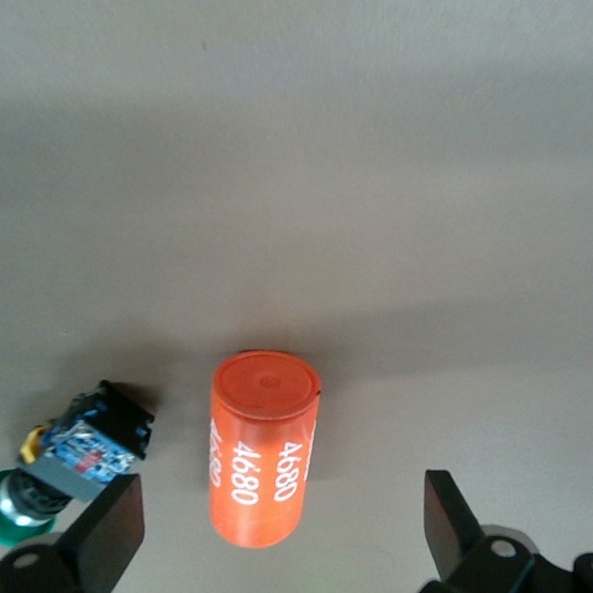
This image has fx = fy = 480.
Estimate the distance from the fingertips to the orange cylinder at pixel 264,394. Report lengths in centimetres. About 4.2cm straight-line.
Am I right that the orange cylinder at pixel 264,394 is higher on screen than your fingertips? Yes.
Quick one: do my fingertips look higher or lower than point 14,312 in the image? The fingertips are lower in the image.
